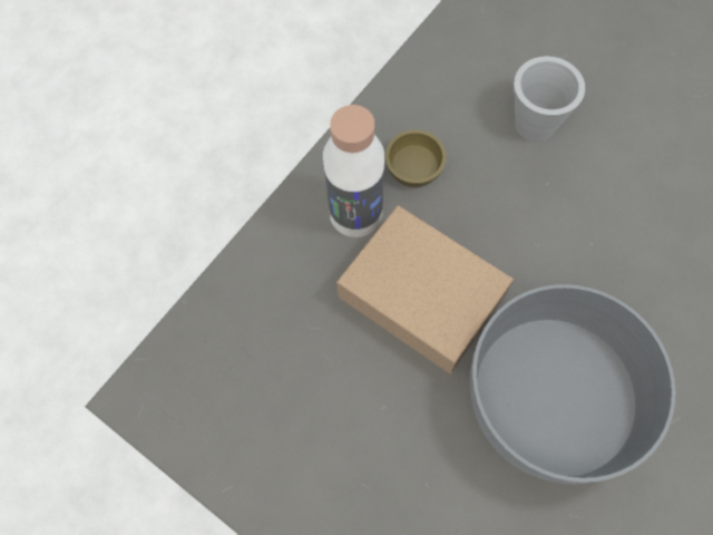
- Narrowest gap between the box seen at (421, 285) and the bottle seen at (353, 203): 1.1 centimetres
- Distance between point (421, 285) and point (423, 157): 13.4 centimetres
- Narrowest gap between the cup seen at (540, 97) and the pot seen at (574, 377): 14.4 centimetres
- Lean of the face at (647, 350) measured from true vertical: 4°
